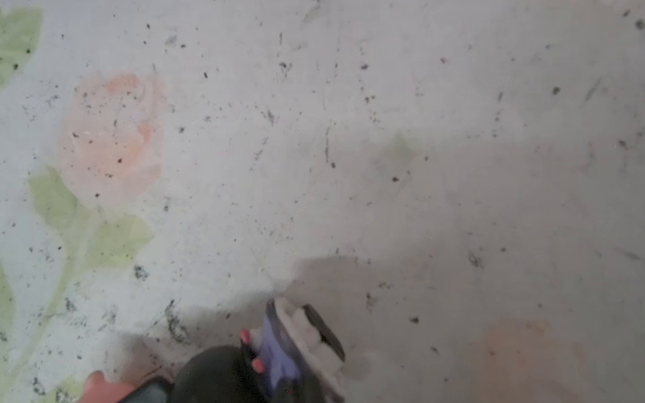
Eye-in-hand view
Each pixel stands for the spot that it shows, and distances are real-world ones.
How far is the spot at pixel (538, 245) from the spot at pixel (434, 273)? about 3.2 cm
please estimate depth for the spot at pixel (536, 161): about 12.1 cm
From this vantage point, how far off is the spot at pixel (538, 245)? about 12.1 cm
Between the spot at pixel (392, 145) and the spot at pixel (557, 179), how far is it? about 5.0 cm
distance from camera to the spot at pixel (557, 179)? about 12.1 cm
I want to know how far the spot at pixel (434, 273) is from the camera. about 12.4 cm
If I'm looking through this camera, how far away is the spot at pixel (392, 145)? about 12.5 cm
